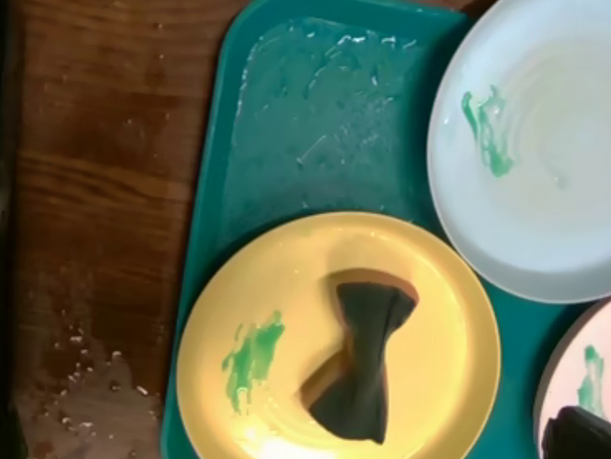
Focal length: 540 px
The tray at x=285, y=106: less than 500 millimetres from camera? (yes/no)
Yes
Please give distance of the yellow-green plate at x=252, y=373 from the sponge at x=361, y=355. Tell me briefly.
Best guess: 67 millimetres.
Camera-to-point x=432, y=376 range? Tell me briefly.
Close to 333 millimetres.
So how far away from us is the sponge at x=361, y=355 in this picture? Tell me briefly.
About 299 millimetres from the camera.
Is the gap between the camera and the yellow-green plate at x=252, y=373 smaller than 700 millimetres? (yes/no)
Yes
Judging from the image, how far is point x=186, y=285 from the tray at x=285, y=106? Tell me briefly.
~113 millimetres
